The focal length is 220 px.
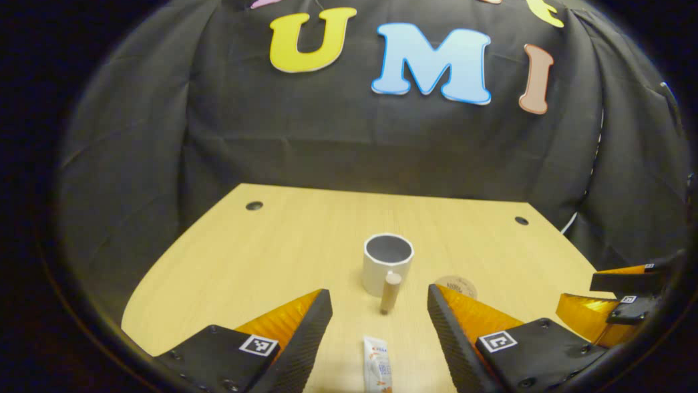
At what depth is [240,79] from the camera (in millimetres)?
624

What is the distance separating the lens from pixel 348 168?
0.727 meters

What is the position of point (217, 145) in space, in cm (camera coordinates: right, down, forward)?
(-56.9, -23.9, 76.4)

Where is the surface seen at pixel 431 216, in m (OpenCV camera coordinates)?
(0.251, 0.072, 0.613)

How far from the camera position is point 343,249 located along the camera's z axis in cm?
46.0

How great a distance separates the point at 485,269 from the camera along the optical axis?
38.4 centimetres

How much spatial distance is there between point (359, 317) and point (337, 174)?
548 mm

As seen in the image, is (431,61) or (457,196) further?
(457,196)

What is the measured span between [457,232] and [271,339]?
568mm

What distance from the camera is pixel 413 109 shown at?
23.98 inches

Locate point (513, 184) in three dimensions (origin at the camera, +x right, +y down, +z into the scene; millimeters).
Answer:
(623, -52, 639)

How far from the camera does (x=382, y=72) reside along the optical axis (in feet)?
1.843

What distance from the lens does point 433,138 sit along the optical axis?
638 mm

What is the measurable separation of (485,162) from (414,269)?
0.517m

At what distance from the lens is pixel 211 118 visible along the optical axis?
71.5 centimetres

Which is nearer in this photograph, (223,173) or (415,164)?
(415,164)

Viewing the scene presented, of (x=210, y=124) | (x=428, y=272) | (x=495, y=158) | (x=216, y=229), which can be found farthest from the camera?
(x=210, y=124)

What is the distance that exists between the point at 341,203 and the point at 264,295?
414 millimetres

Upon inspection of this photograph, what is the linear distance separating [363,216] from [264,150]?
46.6cm

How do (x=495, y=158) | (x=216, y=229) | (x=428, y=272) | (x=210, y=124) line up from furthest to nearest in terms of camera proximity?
1. (x=210, y=124)
2. (x=495, y=158)
3. (x=216, y=229)
4. (x=428, y=272)

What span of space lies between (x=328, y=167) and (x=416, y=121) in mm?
345

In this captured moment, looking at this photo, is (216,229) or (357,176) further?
(357,176)

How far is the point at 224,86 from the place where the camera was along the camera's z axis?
2.107 ft
